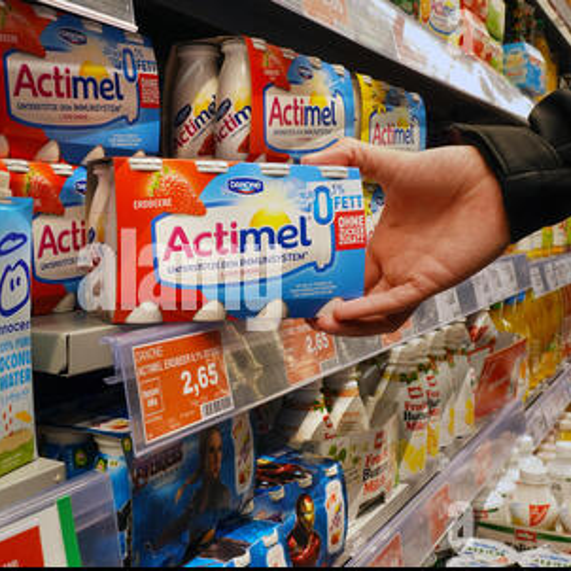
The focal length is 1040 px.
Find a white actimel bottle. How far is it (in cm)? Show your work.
Location: (233, 103)
Opposite edges: (231, 157), (235, 38)
Span in pixels = √((235 - 231)² + (157 - 38)²) = 119 px
True span ≈ 9.3 cm
Distance from the camera = focal length · true span / span in pixels = 1040 · 9.3 / 119 = 81.3 cm
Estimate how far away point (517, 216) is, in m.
0.819
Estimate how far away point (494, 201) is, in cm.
83.0
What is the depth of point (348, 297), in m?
0.781
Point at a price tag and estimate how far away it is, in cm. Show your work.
Location: (180, 382)
Opposite edges: (144, 437), (216, 329)
Span in pixels = √((216 - 144)² + (437 - 329)²) = 130 px
True span ≈ 8.4 cm
Distance from the camera = focal length · true span / span in pixels = 1040 · 8.4 / 130 = 67.2 cm
